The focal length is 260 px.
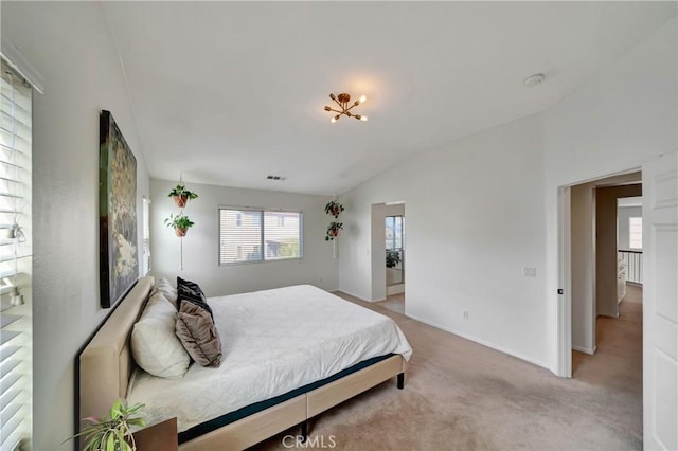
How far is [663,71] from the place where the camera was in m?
1.66

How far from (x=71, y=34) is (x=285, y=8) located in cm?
111

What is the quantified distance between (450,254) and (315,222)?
321cm

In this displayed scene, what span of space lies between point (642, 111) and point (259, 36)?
2.74 m

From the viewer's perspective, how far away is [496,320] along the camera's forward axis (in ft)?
10.9

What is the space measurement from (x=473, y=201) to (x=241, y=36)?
10.7 feet

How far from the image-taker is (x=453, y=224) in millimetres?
3826

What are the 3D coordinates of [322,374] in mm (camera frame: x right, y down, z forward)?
(-127, 1153, 1998)

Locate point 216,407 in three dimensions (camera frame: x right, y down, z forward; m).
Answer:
(-0.75, 1.12, 1.59)

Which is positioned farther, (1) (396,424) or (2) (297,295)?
(2) (297,295)

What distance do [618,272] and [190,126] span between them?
705 centimetres

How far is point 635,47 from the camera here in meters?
1.84

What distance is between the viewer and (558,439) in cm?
190

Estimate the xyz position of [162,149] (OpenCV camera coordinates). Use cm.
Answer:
(-234, -100, 342)

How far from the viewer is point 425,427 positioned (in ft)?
6.64

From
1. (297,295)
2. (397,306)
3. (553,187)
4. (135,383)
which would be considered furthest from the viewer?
(397,306)

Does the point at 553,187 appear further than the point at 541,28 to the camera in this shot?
Yes

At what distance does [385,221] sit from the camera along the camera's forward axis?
221 inches

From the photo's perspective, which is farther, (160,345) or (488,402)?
(488,402)

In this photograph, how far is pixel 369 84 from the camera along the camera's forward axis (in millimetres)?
2402

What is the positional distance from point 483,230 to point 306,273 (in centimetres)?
383

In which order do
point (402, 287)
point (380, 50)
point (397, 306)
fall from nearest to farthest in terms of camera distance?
point (380, 50)
point (397, 306)
point (402, 287)

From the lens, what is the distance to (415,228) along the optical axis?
4.40 metres
